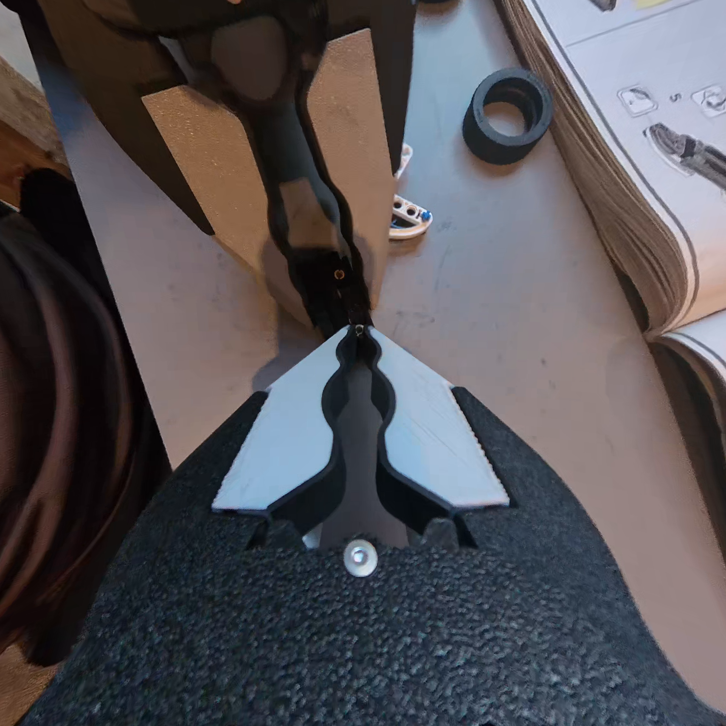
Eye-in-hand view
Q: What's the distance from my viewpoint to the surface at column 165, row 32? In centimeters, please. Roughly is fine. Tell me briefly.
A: Roughly 8 cm.
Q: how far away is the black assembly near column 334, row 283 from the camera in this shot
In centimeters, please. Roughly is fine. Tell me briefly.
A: 16 cm, roughly.
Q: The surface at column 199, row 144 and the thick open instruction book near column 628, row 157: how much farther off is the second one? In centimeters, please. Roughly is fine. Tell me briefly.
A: 5 cm more distance.
